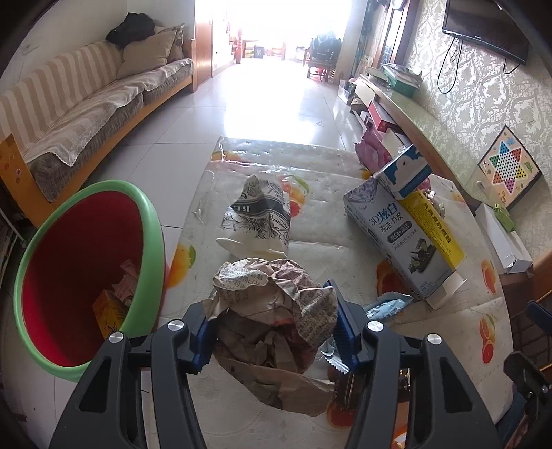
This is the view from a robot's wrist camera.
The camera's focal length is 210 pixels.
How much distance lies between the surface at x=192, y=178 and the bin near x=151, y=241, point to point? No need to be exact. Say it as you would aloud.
eight hundred twenty-eight millimetres
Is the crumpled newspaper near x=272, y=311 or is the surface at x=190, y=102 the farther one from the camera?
the surface at x=190, y=102
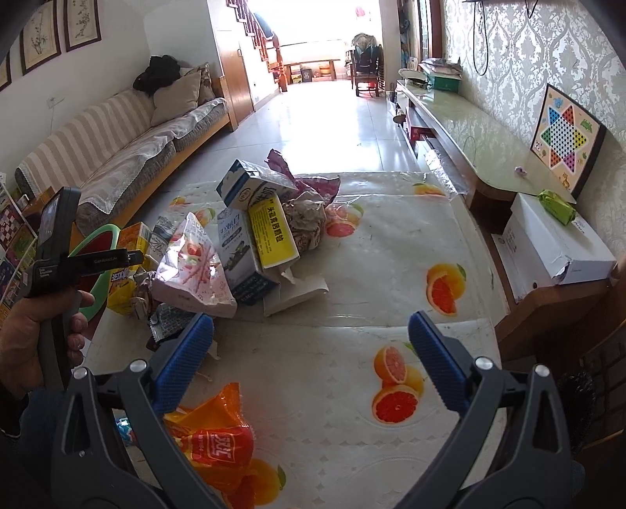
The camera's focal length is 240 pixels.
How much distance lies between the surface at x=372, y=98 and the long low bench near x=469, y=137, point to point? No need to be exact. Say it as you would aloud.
two thousand three hundred forty-seven millimetres
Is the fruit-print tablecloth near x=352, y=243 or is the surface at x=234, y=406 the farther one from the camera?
the fruit-print tablecloth near x=352, y=243
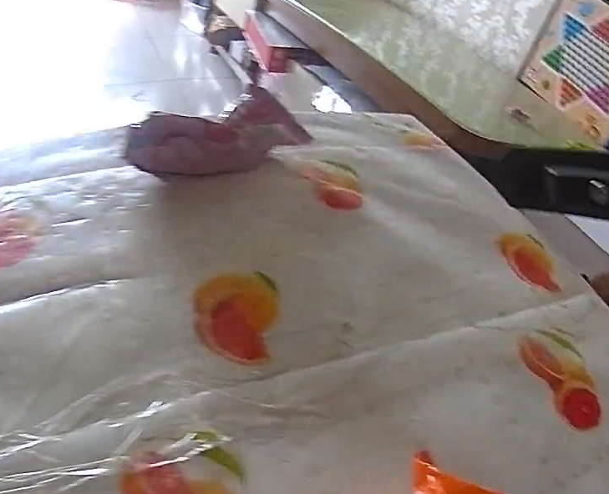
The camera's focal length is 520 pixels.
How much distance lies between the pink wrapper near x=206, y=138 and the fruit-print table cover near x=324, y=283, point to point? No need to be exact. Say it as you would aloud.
one hundred forty-four millimetres
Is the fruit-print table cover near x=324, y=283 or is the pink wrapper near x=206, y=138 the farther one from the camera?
the pink wrapper
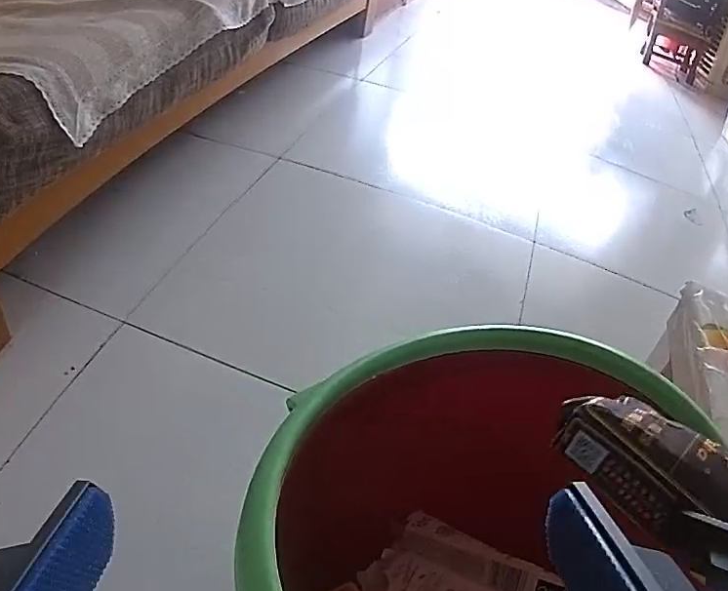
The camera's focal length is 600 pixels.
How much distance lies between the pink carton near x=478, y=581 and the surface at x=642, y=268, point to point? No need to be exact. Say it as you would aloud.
one thousand one hundred eight millimetres
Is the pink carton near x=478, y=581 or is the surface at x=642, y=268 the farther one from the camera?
the surface at x=642, y=268
